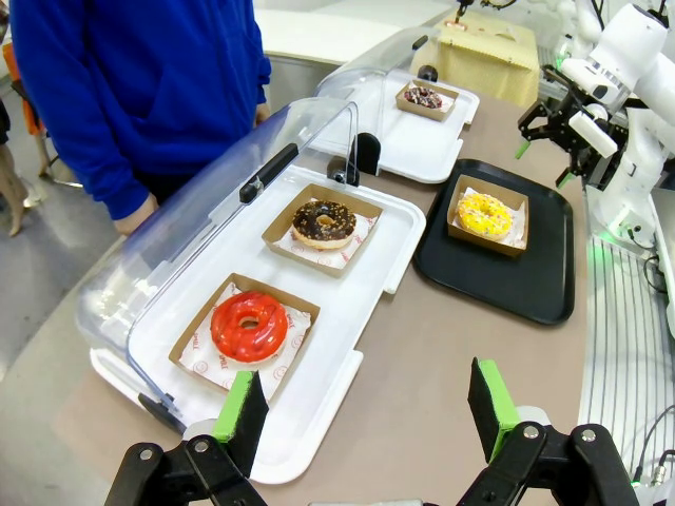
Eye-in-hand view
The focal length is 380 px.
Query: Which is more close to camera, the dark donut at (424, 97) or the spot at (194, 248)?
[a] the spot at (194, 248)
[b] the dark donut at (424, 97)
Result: [a] the spot at (194, 248)
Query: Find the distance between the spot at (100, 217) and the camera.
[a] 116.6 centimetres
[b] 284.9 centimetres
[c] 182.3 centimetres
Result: [c] 182.3 centimetres
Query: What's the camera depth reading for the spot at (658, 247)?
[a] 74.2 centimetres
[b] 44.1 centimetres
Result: [a] 74.2 centimetres
